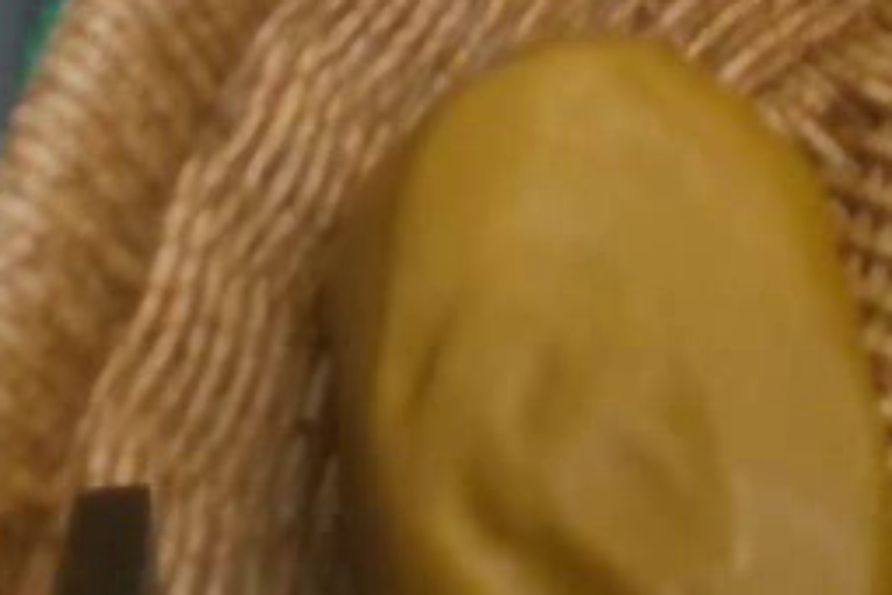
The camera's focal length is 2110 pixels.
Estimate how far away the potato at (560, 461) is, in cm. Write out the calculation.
True span ≈ 5.0 cm
Opposite edges: (347, 484), (879, 429)
Span in the image = √((879 − 347)² + (484 − 429)²) = 535 px
Distance from the camera = focal length × true span ÷ span in the image = 2110 × 5.0 ÷ 535 = 19.7 cm
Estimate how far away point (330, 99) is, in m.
0.23
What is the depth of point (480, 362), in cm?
20.0
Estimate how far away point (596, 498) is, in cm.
19.3
